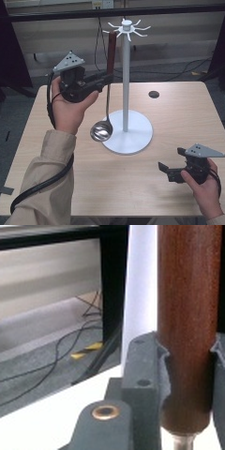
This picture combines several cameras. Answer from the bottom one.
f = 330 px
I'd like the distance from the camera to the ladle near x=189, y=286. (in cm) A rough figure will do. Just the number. 9
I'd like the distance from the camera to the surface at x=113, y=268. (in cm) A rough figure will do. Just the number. 148
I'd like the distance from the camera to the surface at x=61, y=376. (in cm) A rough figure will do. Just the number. 170
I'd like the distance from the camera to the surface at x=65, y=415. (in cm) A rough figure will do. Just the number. 53
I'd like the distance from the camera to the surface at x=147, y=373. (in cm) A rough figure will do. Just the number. 8
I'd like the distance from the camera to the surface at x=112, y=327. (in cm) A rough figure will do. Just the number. 164
